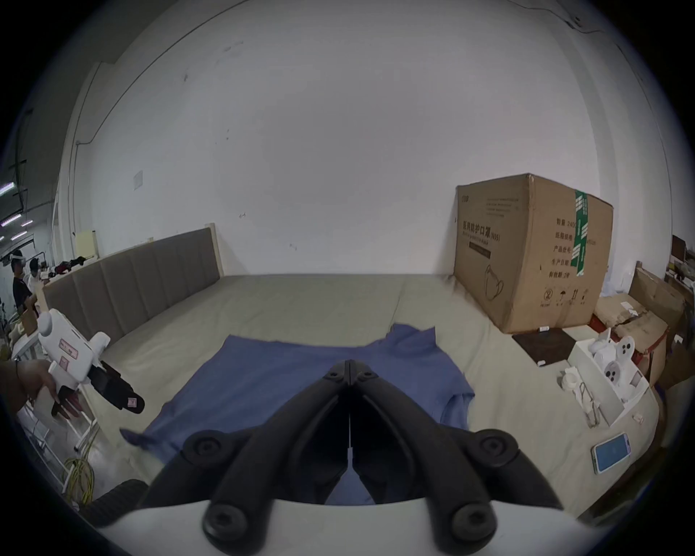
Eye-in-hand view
Prompt: Let me know how far beyond the point at (501, 411) the point at (314, 205) sits along the viewing direction.
Response: 803 millimetres

Prompt: How far back from the lens is the point at (372, 259)?
Response: 1146 millimetres

Prompt: Any idea how far the point at (372, 259) is from the point at (422, 168)?
Response: 574 millimetres

Prompt: distance camera the point at (214, 152)
Response: 1029 millimetres

Prompt: Could you estimate how far the point at (422, 168) is from the camera?
Response: 936 millimetres

Prompt: Assess if the point at (497, 283) is at a larger distance from the camera than the point at (468, 169). (yes/no)
Response: no

Prompt: distance from the point at (468, 169) to the point at (501, 411)?
Response: 1107 millimetres

Prompt: Give an estimate of the distance between the point at (497, 283) and the point at (214, 152).
Response: 1718 millimetres

